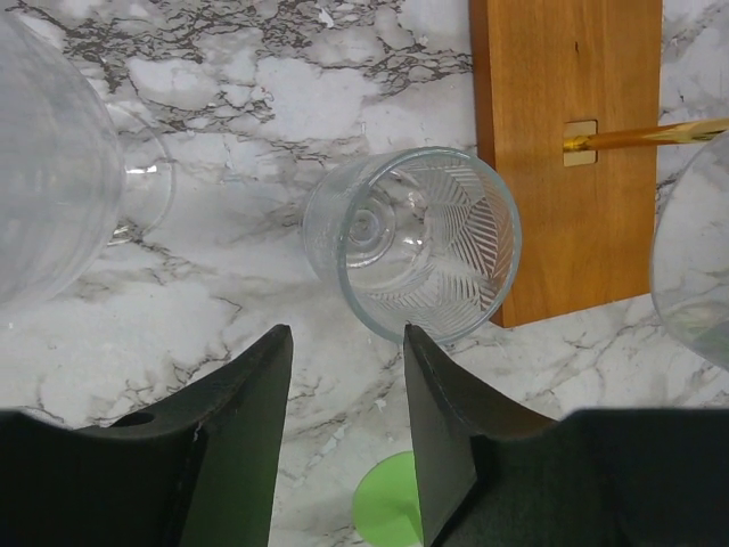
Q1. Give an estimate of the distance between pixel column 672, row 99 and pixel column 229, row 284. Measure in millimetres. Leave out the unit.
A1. 321

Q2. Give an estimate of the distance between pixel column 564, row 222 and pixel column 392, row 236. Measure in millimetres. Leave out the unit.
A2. 110

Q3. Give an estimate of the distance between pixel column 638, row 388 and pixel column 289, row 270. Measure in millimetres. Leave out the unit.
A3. 294

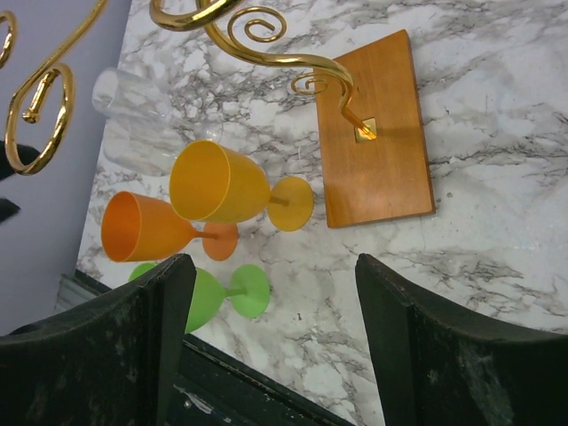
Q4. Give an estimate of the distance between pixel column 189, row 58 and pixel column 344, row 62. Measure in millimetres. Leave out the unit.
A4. 339

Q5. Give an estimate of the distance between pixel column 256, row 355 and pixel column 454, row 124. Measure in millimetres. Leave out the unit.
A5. 381

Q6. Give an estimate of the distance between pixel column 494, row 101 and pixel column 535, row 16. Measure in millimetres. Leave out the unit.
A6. 88

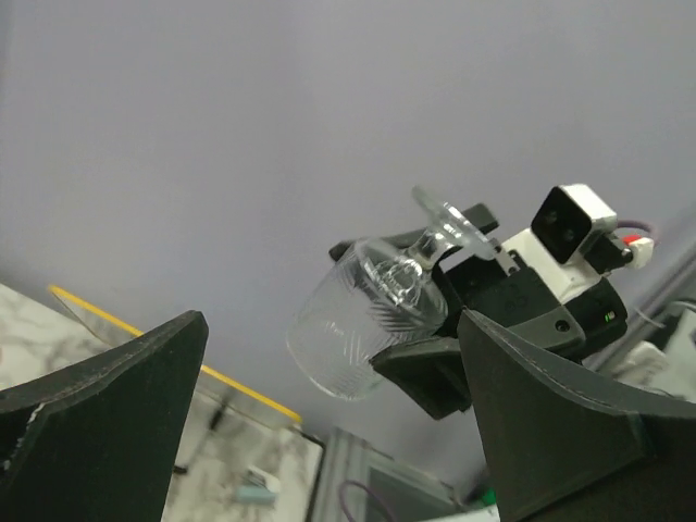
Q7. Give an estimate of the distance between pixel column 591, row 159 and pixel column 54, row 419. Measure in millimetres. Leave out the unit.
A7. 654

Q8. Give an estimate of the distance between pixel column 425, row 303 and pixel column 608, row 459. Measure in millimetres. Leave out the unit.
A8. 161

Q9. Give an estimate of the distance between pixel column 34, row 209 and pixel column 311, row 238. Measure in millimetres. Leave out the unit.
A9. 495

